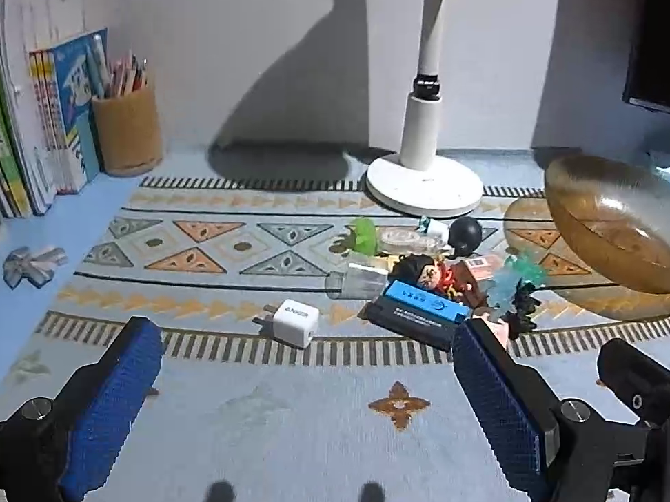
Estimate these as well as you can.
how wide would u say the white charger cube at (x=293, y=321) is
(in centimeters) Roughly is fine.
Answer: 3 centimeters
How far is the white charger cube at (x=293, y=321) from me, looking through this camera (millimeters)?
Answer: 315 millimeters
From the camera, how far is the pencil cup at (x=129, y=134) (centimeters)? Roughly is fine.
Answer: 55 centimeters
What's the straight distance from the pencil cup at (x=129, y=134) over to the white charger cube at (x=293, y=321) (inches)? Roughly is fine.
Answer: 15 inches
